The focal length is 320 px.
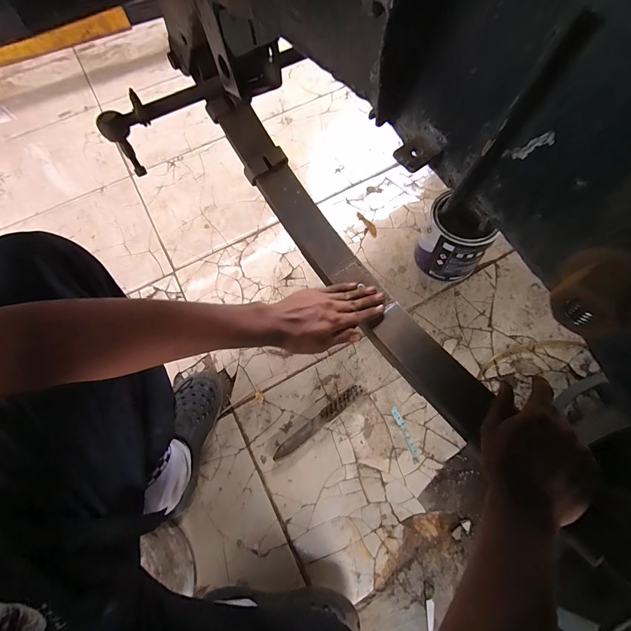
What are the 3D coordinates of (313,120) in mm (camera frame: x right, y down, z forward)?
(-7, -620, 1010)

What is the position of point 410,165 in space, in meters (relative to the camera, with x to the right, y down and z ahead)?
(0.057, -0.090, 0.192)

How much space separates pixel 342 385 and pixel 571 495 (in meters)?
0.43

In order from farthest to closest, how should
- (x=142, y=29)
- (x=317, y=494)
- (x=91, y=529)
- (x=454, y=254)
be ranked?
(x=142, y=29)
(x=454, y=254)
(x=317, y=494)
(x=91, y=529)

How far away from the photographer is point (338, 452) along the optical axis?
63.4 centimetres

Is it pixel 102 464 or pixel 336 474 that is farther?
pixel 336 474

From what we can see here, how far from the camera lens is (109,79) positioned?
1104 mm

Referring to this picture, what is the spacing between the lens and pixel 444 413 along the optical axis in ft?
1.41

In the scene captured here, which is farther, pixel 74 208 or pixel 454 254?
pixel 74 208

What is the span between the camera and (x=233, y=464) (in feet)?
2.06

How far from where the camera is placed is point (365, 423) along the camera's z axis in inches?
25.90

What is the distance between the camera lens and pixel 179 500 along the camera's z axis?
560 mm

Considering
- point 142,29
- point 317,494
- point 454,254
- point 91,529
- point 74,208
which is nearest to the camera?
point 91,529

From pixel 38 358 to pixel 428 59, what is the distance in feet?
1.24

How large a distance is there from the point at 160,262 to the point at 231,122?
0.44 meters

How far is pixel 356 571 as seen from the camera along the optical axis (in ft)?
1.81

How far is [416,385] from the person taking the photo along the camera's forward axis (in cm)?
45.3

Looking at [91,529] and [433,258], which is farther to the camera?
[433,258]

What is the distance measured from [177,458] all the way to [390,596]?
0.43 meters

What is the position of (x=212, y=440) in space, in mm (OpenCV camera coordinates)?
(-208, 252, 643)

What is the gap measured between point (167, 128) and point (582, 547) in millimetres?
1298

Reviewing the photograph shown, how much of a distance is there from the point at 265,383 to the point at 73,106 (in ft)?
3.69

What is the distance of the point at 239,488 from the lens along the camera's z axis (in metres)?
0.61
